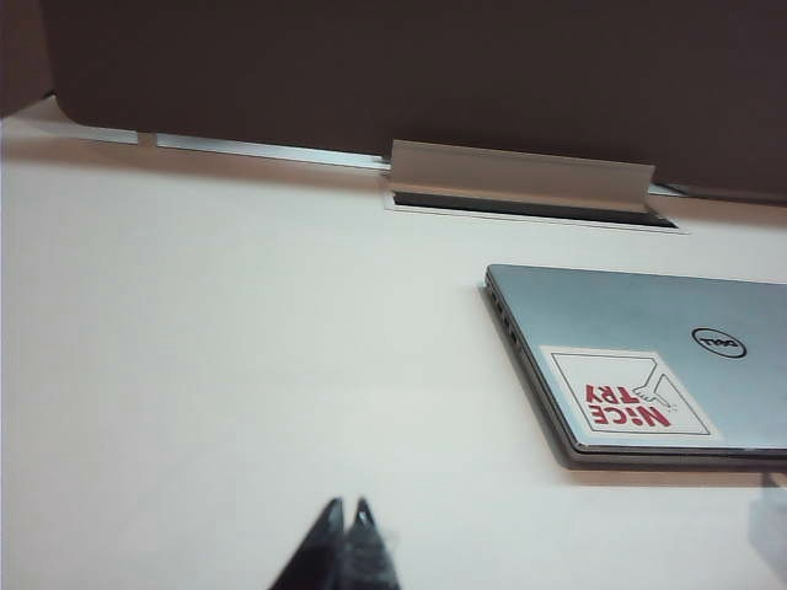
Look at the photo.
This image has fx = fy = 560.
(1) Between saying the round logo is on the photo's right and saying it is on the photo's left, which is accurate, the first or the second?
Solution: the first
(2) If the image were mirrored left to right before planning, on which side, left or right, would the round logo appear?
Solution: left
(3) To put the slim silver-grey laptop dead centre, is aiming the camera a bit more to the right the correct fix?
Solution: yes
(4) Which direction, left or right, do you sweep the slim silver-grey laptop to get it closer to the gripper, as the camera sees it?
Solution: left
